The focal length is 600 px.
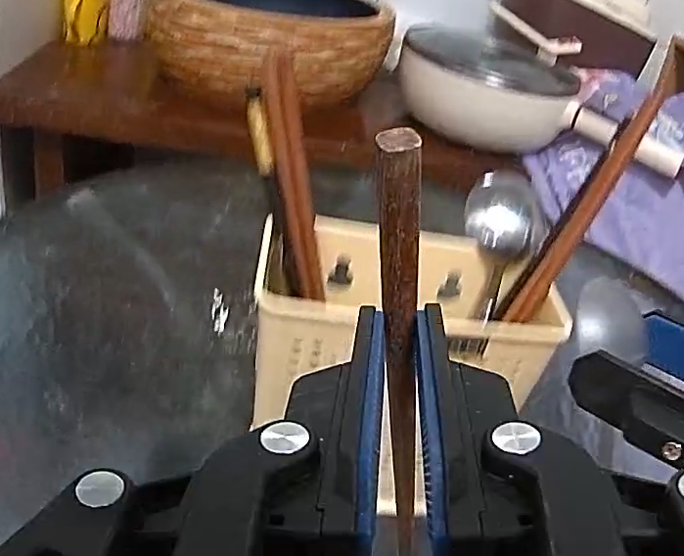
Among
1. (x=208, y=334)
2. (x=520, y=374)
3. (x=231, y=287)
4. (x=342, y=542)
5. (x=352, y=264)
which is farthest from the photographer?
(x=231, y=287)

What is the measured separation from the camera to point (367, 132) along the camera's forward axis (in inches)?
32.16

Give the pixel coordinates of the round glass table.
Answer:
(43,342)

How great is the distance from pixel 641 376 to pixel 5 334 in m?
0.410

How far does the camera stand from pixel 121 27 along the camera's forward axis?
37.57 inches

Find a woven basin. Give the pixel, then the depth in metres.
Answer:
[269,34], 0.710 metres

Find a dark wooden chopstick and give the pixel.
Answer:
(397,214)

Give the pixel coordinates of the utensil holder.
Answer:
(492, 360)

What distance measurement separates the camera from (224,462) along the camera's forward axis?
0.274 feet

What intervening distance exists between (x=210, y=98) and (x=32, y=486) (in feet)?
2.031

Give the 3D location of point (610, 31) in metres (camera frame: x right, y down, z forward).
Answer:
(0.465, -0.417, 0.903)

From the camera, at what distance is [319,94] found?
801mm

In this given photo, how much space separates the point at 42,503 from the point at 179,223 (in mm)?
318

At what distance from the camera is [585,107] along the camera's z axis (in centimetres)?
79.9

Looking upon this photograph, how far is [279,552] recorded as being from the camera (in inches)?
2.99

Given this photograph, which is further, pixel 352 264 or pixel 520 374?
pixel 352 264

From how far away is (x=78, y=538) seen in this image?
2.67 inches

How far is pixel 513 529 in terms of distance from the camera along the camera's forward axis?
2.87 inches

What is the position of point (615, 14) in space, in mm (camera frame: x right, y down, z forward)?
(480, -452, 899)

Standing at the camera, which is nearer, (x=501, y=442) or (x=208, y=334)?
(x=501, y=442)

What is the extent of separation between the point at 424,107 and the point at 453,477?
2.624 ft
